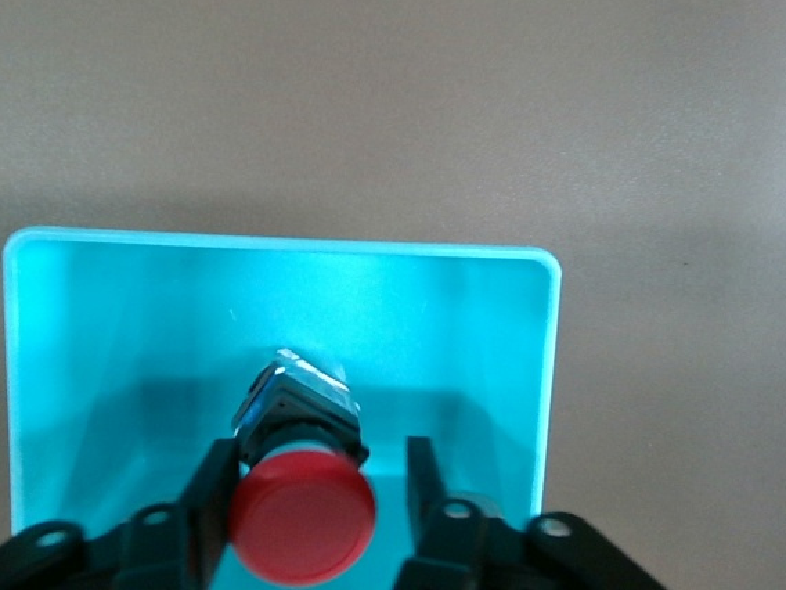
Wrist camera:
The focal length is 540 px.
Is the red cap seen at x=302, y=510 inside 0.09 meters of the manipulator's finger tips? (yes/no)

Yes.

